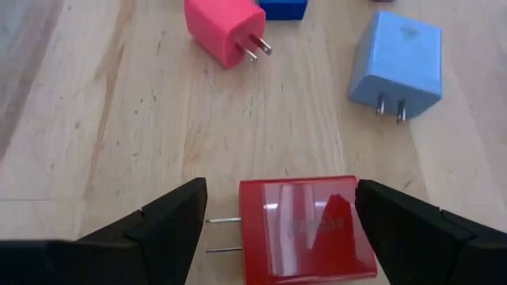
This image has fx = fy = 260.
To bring the pink charger near column 223, row 28 into line with the stationary gripper, toward which side of the picture should it be moved? Format: JSON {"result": "right"}
Given that the pink charger near column 223, row 28 won't move, must the red charger near column 307, row 226 go left or right to reach it? Format: JSON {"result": "left"}
Should the red charger near column 307, row 226 go down or up in the frame in order to reach the pink charger near column 223, row 28? Format: JSON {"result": "up"}
